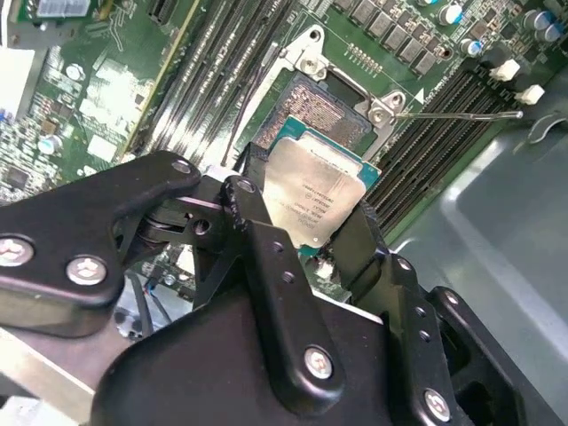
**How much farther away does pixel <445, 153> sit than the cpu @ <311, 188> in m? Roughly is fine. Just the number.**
0.06

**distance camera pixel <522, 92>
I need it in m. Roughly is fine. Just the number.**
0.18

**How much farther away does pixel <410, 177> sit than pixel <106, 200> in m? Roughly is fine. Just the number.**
0.13

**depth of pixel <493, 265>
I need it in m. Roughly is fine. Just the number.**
0.17

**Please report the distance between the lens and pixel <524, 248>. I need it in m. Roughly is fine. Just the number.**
0.16

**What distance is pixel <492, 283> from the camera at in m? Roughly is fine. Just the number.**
0.16

